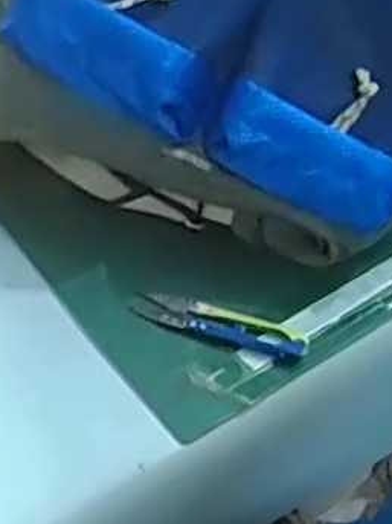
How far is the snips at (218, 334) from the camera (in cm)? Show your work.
Opposite edges: (134, 300), (306, 353)
Actual size ~ 12.1 cm
Size in pixels = sqrt((306 - 134)**2 + (353 - 300)**2) = 180 px
Focal length ~ 850 px
Depth = focal length * actual size / size in pixels = 850 * 12.1 / 180 = 57.1 cm
